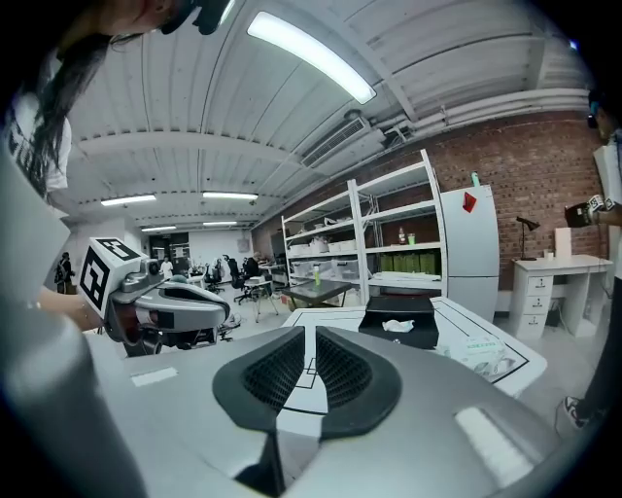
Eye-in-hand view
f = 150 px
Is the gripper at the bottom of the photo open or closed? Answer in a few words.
It is open.

Which has the larger depth value, the spot at pixel (262, 160) or the box located at (400, 316)?
the spot at pixel (262, 160)

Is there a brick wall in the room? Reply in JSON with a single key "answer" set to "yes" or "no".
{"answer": "yes"}

What's the distance to the spot at pixel (257, 141) from the camera position, in centimetres?
~197cm

Taking the spot at pixel (396, 289) as the reference, how far behind it is the spot at pixel (315, 235) in depth, in centimetres?
~104cm

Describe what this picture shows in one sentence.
A wide-angle view from a gripper shows a large workshop-like room with a white table holding a black box, white shelving units, a desk with a lamp by a brick wall, and people on both sides, one with another gripper bearing black-and-white markers.

